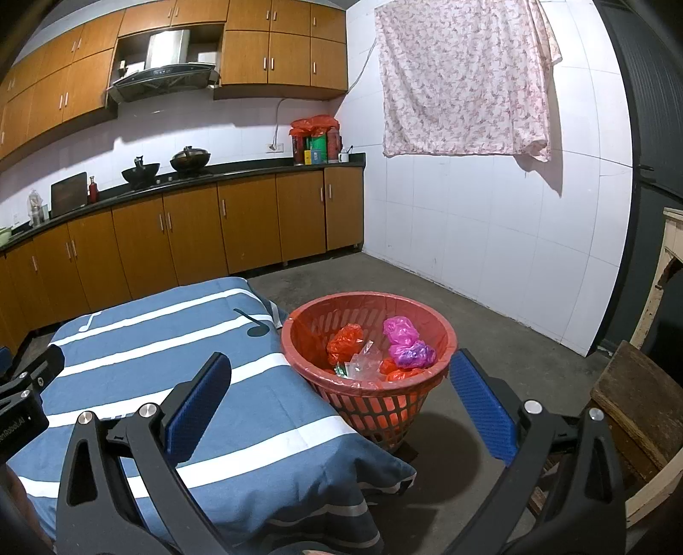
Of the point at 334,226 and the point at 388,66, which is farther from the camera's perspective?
the point at 334,226

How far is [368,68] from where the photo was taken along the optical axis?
1.623 meters

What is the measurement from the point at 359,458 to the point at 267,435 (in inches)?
3.83

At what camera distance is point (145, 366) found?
309 millimetres

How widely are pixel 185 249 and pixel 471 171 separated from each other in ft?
5.918

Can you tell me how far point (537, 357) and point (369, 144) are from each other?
1848mm

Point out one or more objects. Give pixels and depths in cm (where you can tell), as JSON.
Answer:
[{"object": "clear wrapper", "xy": [363, 361]}, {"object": "wooden stool", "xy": [640, 393]}, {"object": "red plastic basket", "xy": [372, 399], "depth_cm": 30.9}, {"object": "floral cloth", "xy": [465, 81], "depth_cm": 102.2}]

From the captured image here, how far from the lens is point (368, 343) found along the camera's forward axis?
1.368ft

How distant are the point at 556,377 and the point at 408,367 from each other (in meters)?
0.927

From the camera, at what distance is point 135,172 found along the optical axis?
1246 millimetres

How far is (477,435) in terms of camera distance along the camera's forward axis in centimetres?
64.9

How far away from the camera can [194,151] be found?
1452 mm

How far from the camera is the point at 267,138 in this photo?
80.04 inches

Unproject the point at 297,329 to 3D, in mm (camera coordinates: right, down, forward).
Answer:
(-75, 88, 440)

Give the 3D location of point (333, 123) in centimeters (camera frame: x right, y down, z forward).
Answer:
(-7.3, -139.8, 209.7)

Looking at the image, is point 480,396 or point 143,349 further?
point 143,349

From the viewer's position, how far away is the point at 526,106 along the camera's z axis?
78.7cm

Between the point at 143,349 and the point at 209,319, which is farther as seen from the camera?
the point at 209,319
